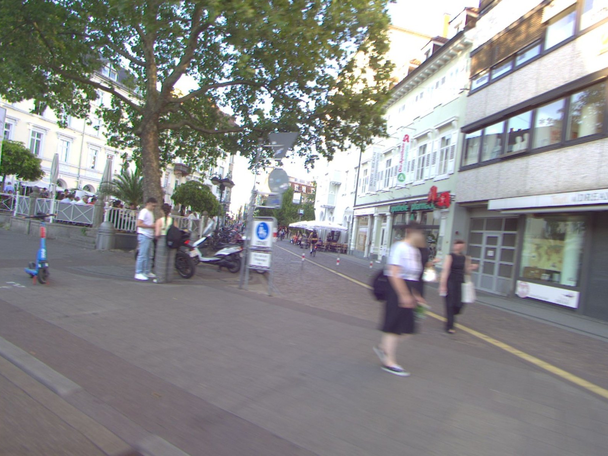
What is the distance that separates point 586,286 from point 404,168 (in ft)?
42.7

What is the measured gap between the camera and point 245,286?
918 centimetres

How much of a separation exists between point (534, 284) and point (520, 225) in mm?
2177

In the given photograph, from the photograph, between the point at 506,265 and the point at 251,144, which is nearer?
the point at 506,265

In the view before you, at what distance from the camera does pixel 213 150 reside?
2034 centimetres

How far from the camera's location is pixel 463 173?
16342 mm

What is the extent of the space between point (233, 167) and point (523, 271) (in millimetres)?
66824

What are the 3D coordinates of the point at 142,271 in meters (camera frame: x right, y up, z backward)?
(-3.59, -0.93, -8.48)

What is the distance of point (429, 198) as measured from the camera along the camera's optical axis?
57.3ft

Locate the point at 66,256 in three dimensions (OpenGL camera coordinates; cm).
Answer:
(-645, -76, -1048)

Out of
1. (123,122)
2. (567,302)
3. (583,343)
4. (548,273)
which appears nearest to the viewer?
(583,343)

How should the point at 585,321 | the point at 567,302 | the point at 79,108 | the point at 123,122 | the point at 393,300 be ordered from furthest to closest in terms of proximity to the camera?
the point at 123,122 → the point at 79,108 → the point at 567,302 → the point at 585,321 → the point at 393,300

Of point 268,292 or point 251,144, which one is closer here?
point 268,292

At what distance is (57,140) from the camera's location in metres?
40.0

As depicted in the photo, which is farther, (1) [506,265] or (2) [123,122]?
(2) [123,122]

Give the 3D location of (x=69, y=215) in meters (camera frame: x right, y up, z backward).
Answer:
(-8.76, 0.45, -14.46)

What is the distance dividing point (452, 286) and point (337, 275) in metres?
8.06

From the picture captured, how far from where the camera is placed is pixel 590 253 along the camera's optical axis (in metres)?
10.6

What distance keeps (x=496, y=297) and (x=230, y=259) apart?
966cm

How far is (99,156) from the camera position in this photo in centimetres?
4495

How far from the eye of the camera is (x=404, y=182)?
22409 millimetres

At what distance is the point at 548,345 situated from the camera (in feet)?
21.1

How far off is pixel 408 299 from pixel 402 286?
6.4 inches
